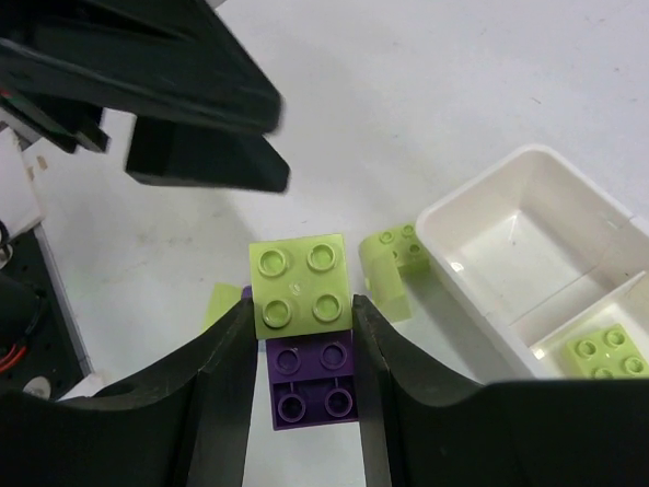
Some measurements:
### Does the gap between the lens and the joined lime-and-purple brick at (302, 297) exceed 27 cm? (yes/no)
no

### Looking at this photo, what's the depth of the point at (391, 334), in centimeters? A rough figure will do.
11 cm

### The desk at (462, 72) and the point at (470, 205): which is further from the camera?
the desk at (462, 72)

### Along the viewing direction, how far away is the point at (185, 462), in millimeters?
66 mm

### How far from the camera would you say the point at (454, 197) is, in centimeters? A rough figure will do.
27 cm

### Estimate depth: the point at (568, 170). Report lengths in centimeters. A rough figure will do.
25 cm

